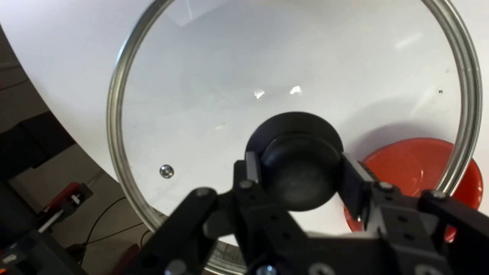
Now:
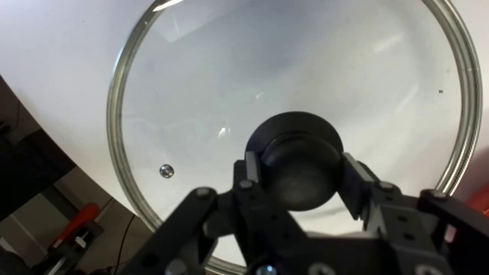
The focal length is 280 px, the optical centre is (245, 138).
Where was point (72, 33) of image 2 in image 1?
[83, 37]
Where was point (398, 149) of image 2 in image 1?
hidden
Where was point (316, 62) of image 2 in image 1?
[259, 68]
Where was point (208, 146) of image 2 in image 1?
[180, 127]
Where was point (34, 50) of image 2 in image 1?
[51, 47]
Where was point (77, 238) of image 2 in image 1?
[73, 196]
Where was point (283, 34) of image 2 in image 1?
[236, 48]
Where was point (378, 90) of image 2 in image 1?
[300, 90]
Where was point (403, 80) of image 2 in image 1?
[316, 84]
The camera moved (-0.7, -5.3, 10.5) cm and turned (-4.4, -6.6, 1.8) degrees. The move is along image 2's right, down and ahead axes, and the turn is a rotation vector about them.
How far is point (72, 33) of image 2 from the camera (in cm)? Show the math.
Match in image 1: (83, 37)
Lens distortion: small
Corrected for the turn = (83, 37) rotated by (4.4, 6.6, -1.8) degrees = (116, 23)
Shift in x = 116 - 72 = 44 px
Pixels from centre = 116 - 245 = -129 px
Depth = (focal length × move right - pixels from centre × move ahead) / shift = (280 × (-0.7) - (-129) × 10.5) / 44 = (-196 - (-1354.5)) / 44 = 1158.5 / 44 = 26.3 cm
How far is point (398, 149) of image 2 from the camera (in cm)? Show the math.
Match in image 1: hidden, so can't triangulate
Depth by eye ≈ 28.0 cm
